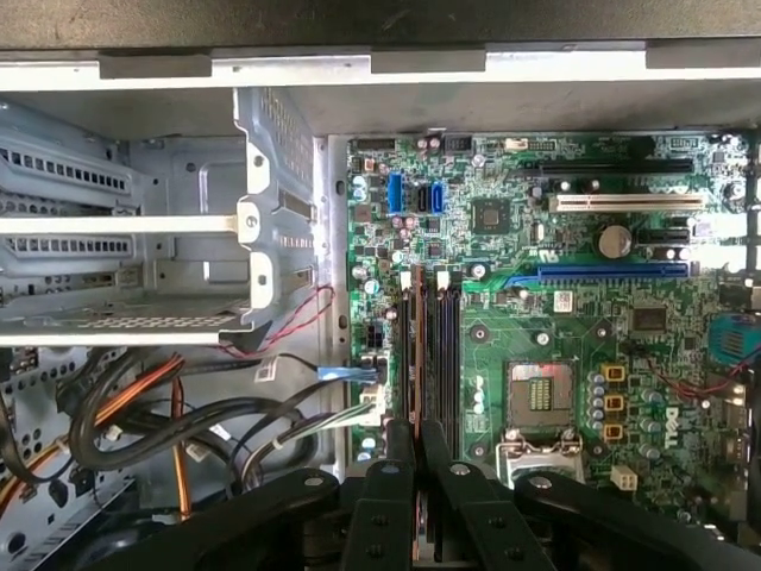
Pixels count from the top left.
Which side, left or right, should the arm veer to avoid clipping the green motherboard at (x=538, y=276)? left
Is a leftward sweep from the image centre the one that risks meeting the square processor socket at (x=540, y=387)? no
To move the green motherboard at (x=538, y=276) toward the middle of the image, do I slide it left or right? left
